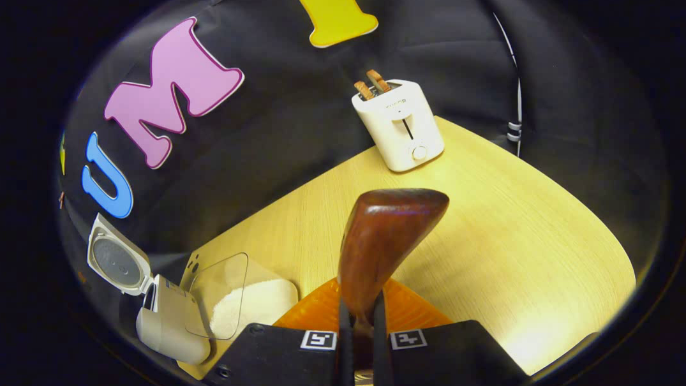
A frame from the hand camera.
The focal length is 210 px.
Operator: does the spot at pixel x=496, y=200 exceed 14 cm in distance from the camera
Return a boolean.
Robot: true
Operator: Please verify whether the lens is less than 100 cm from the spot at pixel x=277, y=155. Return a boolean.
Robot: true
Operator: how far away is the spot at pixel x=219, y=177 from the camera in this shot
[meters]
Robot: 0.487
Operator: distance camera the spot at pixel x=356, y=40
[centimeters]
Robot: 32.9
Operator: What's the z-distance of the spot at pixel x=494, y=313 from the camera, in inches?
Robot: 5.0
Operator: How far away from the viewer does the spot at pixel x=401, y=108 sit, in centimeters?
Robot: 28.9
